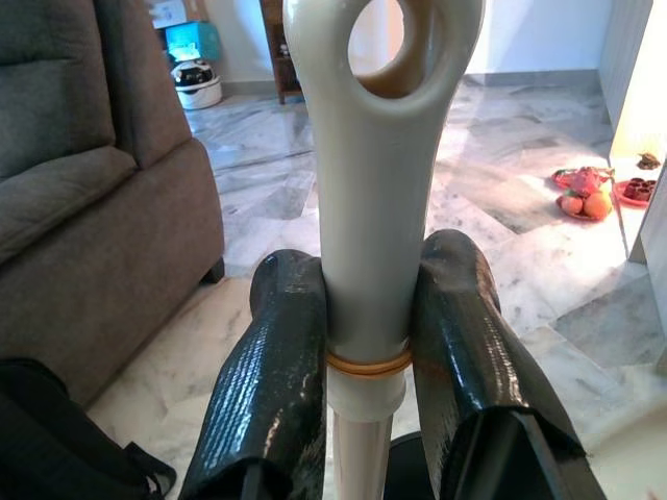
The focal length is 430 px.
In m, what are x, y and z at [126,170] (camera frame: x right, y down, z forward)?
(-0.443, -0.163, 0.898)

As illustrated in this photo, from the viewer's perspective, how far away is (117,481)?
2.486 ft

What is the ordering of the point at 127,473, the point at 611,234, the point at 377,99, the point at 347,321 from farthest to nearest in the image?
the point at 611,234
the point at 127,473
the point at 347,321
the point at 377,99

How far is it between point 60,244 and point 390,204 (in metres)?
0.901

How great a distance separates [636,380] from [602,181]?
68.0 centimetres

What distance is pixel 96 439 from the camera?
77.6cm

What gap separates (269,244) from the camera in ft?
4.741

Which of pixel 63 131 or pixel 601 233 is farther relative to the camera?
pixel 601 233

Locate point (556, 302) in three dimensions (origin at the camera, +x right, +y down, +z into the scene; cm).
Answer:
(54.8, 13.8, 106.1)

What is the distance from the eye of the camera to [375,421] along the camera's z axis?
0.375ft

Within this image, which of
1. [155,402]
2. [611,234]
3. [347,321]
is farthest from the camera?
[611,234]

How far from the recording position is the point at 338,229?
0.078 metres

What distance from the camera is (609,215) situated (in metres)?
1.301

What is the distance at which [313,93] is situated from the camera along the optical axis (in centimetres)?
6.5

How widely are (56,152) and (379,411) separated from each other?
0.958m

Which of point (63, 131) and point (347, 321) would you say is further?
point (63, 131)

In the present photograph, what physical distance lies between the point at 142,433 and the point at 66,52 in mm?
791

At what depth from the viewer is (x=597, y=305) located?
1033 mm

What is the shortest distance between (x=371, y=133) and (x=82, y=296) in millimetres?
931

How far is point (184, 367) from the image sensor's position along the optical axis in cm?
106.5

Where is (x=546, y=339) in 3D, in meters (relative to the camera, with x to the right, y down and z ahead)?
(0.484, 0.211, 0.978)

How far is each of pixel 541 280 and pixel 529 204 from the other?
0.381 metres
